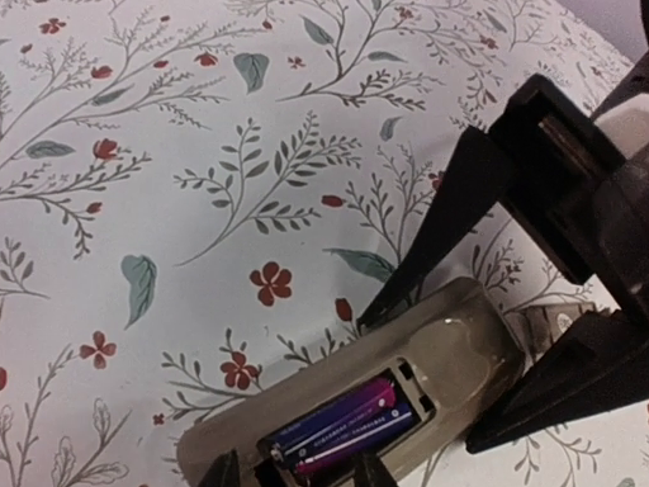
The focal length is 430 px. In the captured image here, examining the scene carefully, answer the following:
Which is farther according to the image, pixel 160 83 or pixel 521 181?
pixel 160 83

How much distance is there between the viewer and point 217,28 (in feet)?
0.738

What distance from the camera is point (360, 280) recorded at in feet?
0.565

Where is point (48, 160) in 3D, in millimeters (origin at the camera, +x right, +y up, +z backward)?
(-118, 37, -157)

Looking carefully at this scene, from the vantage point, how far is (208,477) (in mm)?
77

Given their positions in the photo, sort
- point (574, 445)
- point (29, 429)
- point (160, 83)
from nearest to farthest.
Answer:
point (29, 429)
point (574, 445)
point (160, 83)

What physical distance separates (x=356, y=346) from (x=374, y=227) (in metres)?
0.062

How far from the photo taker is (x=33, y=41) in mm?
187

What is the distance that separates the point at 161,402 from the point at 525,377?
0.134m

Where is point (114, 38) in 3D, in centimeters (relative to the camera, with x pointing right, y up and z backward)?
(-11.4, 11.4, -20.1)

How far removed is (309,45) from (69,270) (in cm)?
18.2

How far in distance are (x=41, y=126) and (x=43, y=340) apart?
0.332ft

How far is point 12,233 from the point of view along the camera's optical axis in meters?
0.138

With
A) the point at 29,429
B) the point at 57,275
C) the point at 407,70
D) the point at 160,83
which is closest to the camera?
the point at 29,429

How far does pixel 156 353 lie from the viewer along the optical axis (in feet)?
0.447

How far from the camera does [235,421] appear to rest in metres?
0.116

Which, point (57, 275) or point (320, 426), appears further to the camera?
point (57, 275)

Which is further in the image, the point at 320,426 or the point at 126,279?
the point at 126,279

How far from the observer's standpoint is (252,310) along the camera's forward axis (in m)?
0.154

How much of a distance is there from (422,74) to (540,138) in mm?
151

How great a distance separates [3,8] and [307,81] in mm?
205

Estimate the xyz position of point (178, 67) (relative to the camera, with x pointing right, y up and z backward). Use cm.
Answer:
(-7.4, 9.1, -20.1)

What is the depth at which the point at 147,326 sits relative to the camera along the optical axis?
0.140 m
